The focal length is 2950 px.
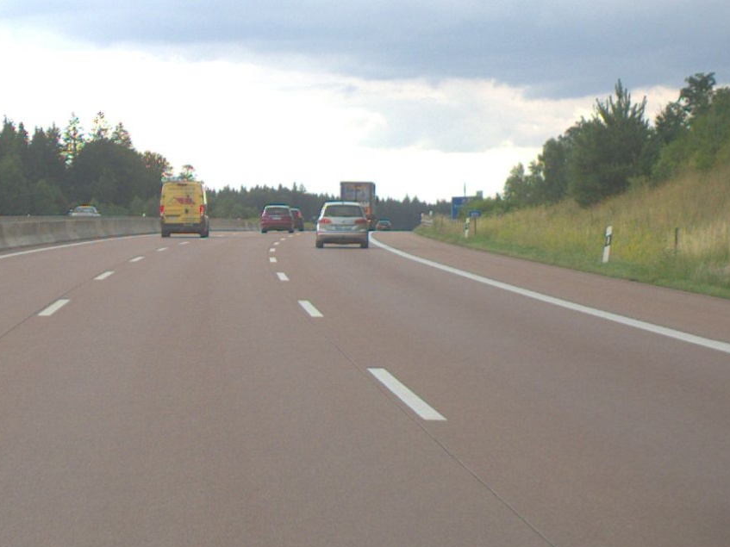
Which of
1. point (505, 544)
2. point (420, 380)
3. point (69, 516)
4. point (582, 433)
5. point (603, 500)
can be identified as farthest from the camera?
point (420, 380)

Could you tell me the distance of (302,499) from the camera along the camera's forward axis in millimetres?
14842

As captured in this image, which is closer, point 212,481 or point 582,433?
point 212,481

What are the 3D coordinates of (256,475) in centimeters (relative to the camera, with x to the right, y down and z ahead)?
(-59, 109, 1599)

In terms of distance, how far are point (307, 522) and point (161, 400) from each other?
7915mm

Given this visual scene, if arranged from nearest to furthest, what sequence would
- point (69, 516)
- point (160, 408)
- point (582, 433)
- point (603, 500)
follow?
point (69, 516) < point (603, 500) < point (582, 433) < point (160, 408)

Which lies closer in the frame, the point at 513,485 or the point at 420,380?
the point at 513,485

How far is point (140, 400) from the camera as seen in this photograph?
21583 mm

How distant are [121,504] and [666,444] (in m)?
5.11

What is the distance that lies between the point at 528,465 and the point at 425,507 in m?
2.47

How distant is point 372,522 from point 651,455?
164 inches

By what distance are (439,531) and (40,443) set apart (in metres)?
4.89

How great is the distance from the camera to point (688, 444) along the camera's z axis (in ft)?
60.9

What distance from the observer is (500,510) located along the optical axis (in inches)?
566

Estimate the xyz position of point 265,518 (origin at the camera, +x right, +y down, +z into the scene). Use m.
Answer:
(-0.47, 1.15, 13.97)

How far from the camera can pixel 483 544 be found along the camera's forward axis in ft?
42.7

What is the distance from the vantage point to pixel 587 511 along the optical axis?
568 inches

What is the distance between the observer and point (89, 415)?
2011 cm

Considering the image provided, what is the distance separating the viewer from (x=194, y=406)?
21193 millimetres

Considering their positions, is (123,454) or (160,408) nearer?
(123,454)

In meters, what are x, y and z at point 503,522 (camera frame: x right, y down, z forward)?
(0.65, 1.16, 13.87)

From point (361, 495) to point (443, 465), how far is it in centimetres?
177

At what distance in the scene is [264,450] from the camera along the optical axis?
694 inches
